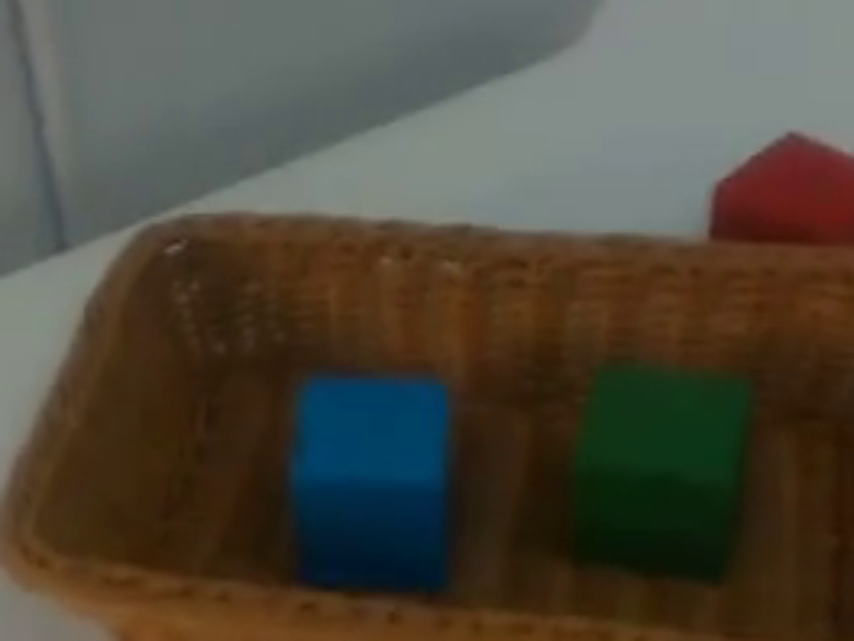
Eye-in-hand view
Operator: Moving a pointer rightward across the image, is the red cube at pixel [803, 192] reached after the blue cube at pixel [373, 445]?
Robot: yes
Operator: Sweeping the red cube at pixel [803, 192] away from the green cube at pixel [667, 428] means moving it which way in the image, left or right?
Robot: right
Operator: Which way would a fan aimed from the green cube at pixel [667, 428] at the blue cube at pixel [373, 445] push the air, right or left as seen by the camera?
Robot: left
